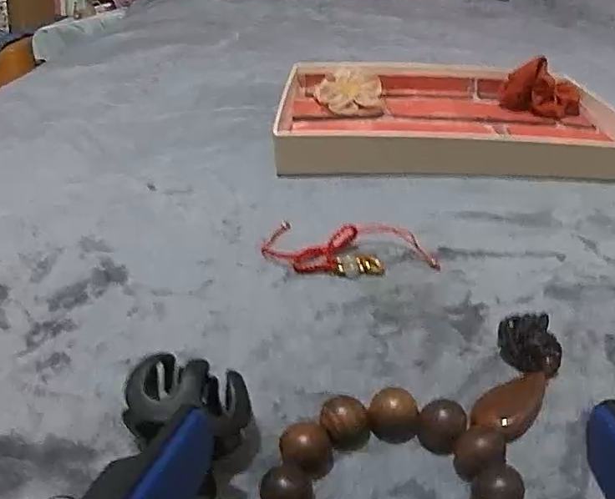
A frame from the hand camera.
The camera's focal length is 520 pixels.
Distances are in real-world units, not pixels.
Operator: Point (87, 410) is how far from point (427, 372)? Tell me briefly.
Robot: Approximately 0.154 m.
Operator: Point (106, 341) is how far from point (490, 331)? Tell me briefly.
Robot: Approximately 0.191 m.
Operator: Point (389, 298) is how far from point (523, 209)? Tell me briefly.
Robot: Approximately 0.140 m.
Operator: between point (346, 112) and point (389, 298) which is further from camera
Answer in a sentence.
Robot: Point (346, 112) is more distant.
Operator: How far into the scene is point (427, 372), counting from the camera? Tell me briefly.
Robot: Looks like 0.218 m.
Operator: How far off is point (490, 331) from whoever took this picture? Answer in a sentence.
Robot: The depth is 0.234 m.
